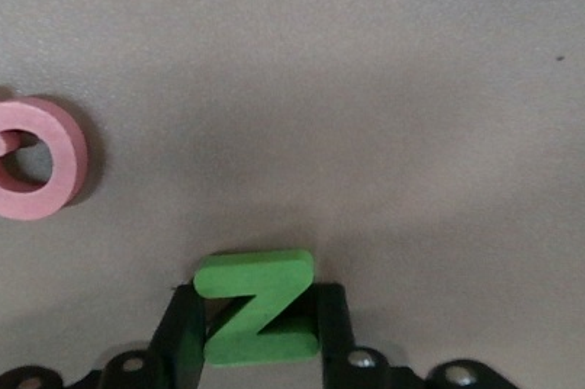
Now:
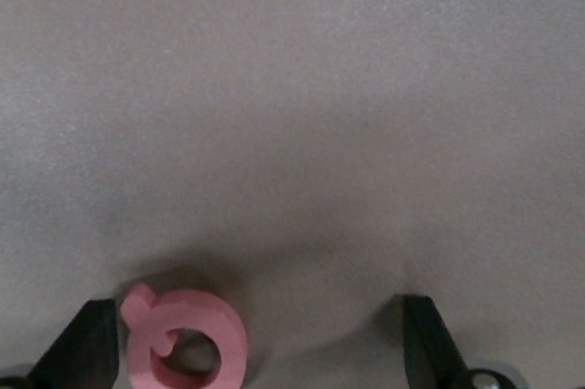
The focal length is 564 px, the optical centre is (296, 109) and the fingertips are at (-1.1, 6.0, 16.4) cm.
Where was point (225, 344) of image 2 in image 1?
[57, 149]
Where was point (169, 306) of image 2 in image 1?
[6, 107]
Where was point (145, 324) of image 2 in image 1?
out of view
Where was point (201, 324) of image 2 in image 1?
[33, 126]
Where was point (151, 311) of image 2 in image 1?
out of view
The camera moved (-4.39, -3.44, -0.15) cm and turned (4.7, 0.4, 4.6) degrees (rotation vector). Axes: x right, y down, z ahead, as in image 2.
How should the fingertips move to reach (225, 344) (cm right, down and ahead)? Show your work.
Same point in image 1: (57, 149)
Lens distortion: small
Corrected for the turn = (57, 149) rotated by (-4.7, -0.4, -4.6) degrees = (56, 216)
Parallax in x = 56 - 225 = -169 px
Pixels from centre = 56 - 296 = -240 px
Depth = (focal length × move right - pixels from centre × move ahead) / parallax = (564 × (-4.39) - (-240) × (-0.15)) / (-169) = (-2475.96 - 36) / (-169) = -2511.96 / (-169) = 14.9 cm
Right of the camera = (x - centre x) × depth / focal length = (225 - 296) × 14.9 / 564 = -1.9 cm
Down from the camera = (y - centre y) × depth / focal length = (344 - 109) × 14.9 / 564 = 6.2 cm
From the fingertips = (right, down, depth) - fingertips = (-1.9, 6.2, 14.9) - (-1.1, 6.0, 16.4) = (-0.8, 0.2, -1.5) cm
Between the fingers? yes
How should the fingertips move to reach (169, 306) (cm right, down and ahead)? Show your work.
Same point in image 1: (6, 107)
Lens distortion: small
Corrected for the turn = (6, 107) rotated by (-4.7, -0.4, -4.6) degrees = (2, 177)
Parallax in x = 2 - 169 = -167 px
Pixels from centre = 2 - 296 = -294 px
Depth = (focal length × move right - pixels from centre × move ahead) / parallax = (564 × (-4.39) - (-294) × (-0.15)) / (-167) = (-2475.96 - 44.1) / (-167) = -2520.06 / (-167) = 15.1 cm
Right of the camera = (x - centre x) × depth / focal length = (169 - 296) × 15.1 / 564 = -3.4 cm
Down from the camera = (y - centre y) × depth / focal length = (306 - 109) × 15.1 / 564 = 5.3 cm
From the fingertips = (right, down, depth) - fingertips = (-3.4, 5.3, 15.1) - (-1.1, 6.0, 16.4) = (-2.3, -0.7, -1.3) cm
Between the fingers? maybe
